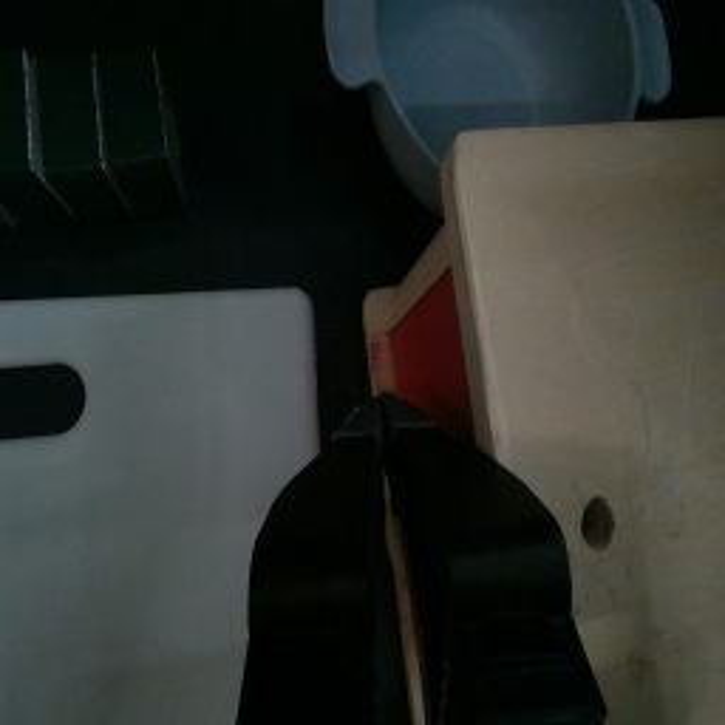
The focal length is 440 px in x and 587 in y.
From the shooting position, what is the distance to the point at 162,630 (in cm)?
18.1

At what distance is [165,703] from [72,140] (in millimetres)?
167

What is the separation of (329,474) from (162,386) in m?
0.13

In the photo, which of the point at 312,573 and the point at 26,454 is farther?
the point at 26,454

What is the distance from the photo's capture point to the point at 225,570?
187 millimetres

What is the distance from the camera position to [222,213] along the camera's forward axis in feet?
0.66

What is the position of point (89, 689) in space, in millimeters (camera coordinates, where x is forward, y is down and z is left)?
(170, 95, 106)

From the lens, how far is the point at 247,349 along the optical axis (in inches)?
7.81

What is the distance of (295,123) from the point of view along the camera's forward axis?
21.3 cm

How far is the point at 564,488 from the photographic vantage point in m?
0.10

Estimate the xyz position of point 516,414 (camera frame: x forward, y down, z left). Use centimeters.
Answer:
(9.8, 0.9, -3.4)

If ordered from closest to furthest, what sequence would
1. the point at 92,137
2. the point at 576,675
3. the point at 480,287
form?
the point at 576,675
the point at 480,287
the point at 92,137

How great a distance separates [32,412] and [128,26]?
0.14m

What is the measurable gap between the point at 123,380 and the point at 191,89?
107mm

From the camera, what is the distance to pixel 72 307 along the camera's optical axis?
186 mm

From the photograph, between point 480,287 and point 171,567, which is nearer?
point 480,287

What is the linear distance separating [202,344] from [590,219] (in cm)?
15.5

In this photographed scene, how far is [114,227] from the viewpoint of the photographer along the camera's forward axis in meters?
0.19

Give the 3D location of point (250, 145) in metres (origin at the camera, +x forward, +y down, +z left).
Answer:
(0.208, -0.077, 0.053)

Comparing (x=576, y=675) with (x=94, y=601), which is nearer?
(x=576, y=675)

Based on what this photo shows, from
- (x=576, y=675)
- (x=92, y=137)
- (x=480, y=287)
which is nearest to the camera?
(x=576, y=675)

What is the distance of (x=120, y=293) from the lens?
0.626 feet

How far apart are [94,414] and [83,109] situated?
0.296 ft
